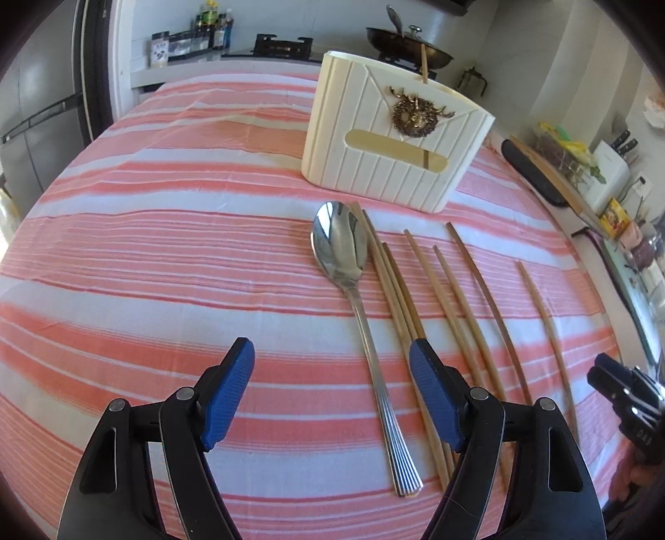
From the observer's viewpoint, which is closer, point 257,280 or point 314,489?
point 314,489

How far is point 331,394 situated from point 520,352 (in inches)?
6.69

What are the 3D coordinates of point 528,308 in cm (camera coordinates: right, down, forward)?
(20.4, 3.4, 20.6)

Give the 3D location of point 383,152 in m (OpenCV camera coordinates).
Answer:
(0.046, -0.107, 0.202)

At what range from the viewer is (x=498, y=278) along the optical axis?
21.9 centimetres

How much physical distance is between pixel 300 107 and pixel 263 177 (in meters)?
0.235

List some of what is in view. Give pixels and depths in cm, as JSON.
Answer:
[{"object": "striped cloth", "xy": [166, 258], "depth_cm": 15.3}, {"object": "cream utensil holder", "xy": [395, 137], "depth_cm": 18.8}]

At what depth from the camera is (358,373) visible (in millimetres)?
138

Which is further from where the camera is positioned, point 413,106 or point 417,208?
point 417,208

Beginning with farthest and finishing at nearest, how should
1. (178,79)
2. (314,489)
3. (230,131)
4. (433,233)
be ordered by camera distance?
1. (178,79)
2. (230,131)
3. (433,233)
4. (314,489)

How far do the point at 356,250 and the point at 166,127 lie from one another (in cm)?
33.3

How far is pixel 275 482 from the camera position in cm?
9.2

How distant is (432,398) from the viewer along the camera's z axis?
3.18 inches

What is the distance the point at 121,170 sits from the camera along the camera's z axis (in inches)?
7.67

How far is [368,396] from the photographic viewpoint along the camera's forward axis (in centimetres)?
13.1

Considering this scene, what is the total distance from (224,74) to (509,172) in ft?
2.314

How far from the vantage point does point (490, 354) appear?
15.8 cm

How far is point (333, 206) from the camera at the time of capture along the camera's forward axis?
0.605ft
